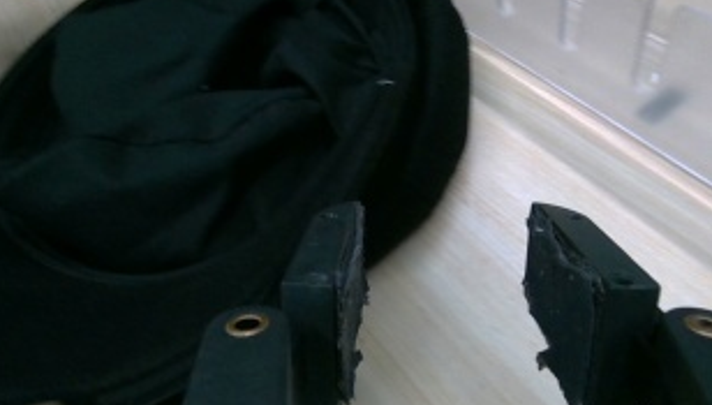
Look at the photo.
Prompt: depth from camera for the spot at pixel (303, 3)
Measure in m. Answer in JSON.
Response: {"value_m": 0.257}

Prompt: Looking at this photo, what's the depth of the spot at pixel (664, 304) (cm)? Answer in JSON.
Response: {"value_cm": 17.2}

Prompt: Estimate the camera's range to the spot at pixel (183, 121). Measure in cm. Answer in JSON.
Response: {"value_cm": 20.5}

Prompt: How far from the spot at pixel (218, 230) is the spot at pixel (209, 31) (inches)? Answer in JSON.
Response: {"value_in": 3.8}

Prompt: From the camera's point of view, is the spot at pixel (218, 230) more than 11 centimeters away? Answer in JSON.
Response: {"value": true}

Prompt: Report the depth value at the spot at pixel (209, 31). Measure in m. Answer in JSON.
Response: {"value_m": 0.234}

